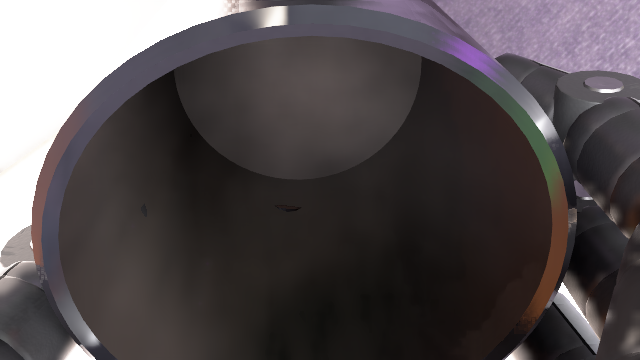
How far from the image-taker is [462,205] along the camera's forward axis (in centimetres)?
13.2

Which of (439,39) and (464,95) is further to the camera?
(464,95)

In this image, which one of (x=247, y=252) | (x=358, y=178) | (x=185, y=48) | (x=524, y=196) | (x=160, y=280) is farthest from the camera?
(x=358, y=178)

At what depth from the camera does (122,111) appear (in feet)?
0.363

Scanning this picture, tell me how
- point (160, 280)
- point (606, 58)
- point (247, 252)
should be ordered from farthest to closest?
point (606, 58), point (247, 252), point (160, 280)

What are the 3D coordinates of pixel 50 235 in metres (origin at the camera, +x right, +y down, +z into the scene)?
(-0.042, 0.009, 0.085)

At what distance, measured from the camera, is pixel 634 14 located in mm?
1006

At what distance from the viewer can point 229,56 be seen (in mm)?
168

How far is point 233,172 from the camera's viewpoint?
0.601 feet

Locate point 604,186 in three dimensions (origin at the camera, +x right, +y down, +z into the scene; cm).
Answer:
(4.5, 0.1, 8.6)

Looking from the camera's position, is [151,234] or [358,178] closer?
[151,234]

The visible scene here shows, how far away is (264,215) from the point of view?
172 mm

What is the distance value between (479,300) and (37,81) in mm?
171

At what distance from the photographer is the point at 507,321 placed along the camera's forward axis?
0.343 feet

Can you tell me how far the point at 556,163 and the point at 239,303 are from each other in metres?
0.086

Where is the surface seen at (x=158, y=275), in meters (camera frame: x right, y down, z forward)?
(-0.037, 0.022, 0.125)

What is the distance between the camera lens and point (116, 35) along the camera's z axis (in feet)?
0.627

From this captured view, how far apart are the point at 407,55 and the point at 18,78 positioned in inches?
5.45

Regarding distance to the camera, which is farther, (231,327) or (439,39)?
(231,327)

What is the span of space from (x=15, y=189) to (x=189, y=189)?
89 mm

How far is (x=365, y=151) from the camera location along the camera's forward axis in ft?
0.619

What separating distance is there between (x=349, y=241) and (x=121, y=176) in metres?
0.069

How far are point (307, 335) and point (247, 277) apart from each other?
0.024 metres
